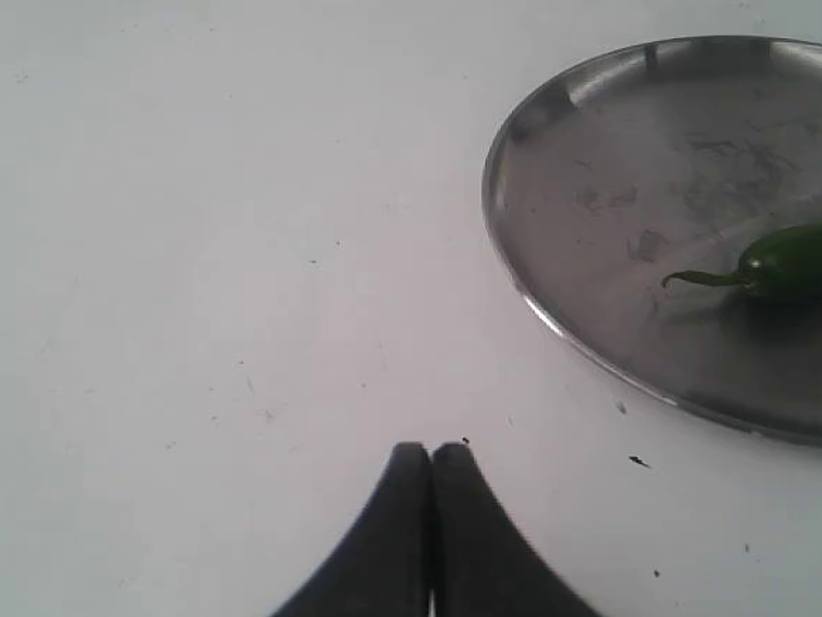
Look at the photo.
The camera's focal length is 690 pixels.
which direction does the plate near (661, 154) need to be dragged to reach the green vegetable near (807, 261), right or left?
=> right
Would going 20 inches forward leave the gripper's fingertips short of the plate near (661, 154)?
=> no
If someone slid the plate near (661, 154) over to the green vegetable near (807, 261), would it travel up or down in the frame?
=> down
